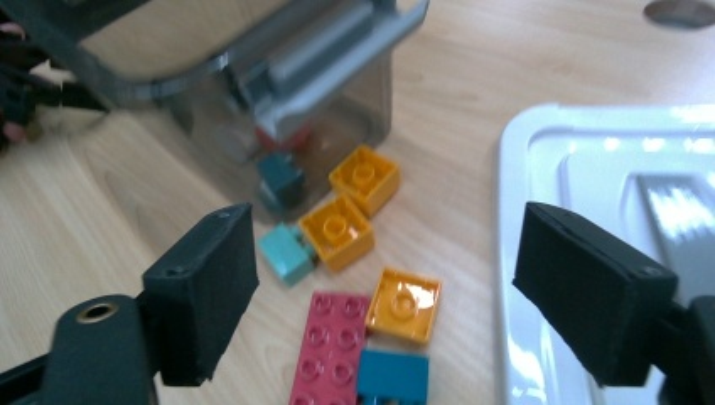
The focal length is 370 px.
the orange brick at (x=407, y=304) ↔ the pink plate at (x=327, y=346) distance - 45 millimetres
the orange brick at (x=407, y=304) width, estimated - 32 millimetres
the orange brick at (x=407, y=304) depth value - 187 millimetres
